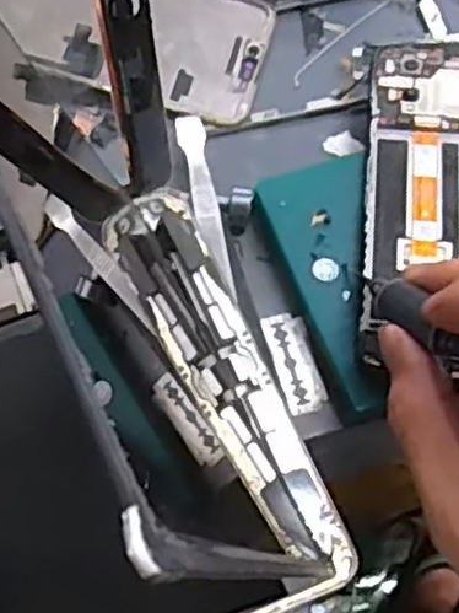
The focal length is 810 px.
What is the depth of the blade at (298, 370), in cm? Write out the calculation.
Edges: (278, 314), (312, 413)
True size ≈ 4.2 cm
Size in the image = √((312 − 278)² + (413 − 314)²) = 105 px
Depth = focal length × true size ÷ size in the image = 810 × 4.2 ÷ 105 = 32.4 cm
